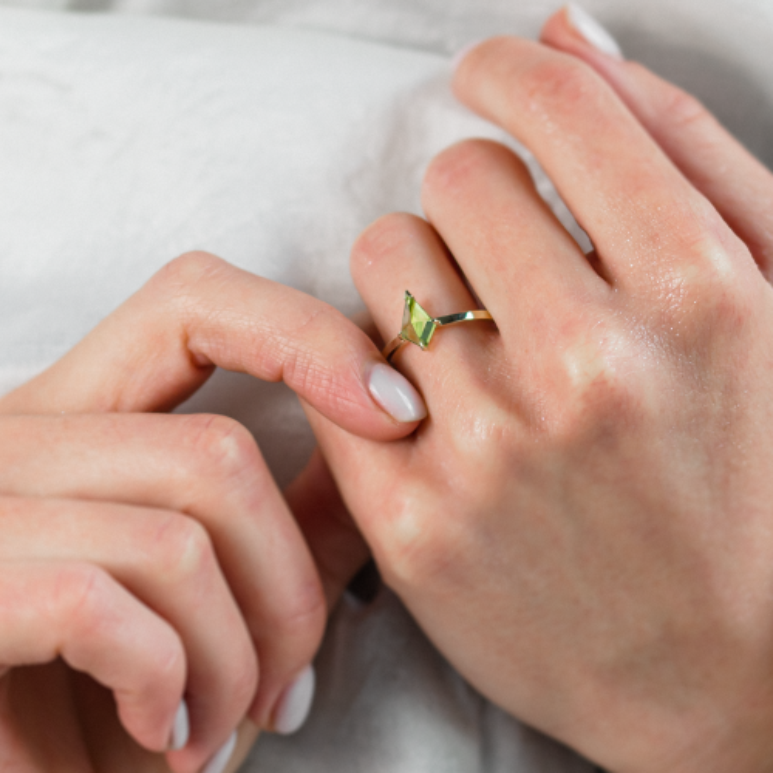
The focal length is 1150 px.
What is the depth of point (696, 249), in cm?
18.5
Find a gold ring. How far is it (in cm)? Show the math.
Pixel: (425, 325)
Opposite edges: (384, 348), (484, 309)
Apparent size = sqrt((484 - 384)^2 + (348 - 309)^2) = 107 px
Actual size ≈ 1.8 cm
Distance from the camera = focal length * actual size / apparent size = 1150 * 1.8 / 107 = 19.3 cm
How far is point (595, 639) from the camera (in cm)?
19.5
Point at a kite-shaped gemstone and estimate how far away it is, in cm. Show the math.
Pixel: (416, 323)
Opposite edges: (405, 291), (424, 348)
Apparent size = sqrt((424 - 405)^2 + (348 - 291)^2) = 60 px
Actual size ≈ 1.0 cm
Distance from the camera = focal length * actual size / apparent size = 1150 * 1.0 / 60 = 19.2 cm
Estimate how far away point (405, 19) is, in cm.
27.2
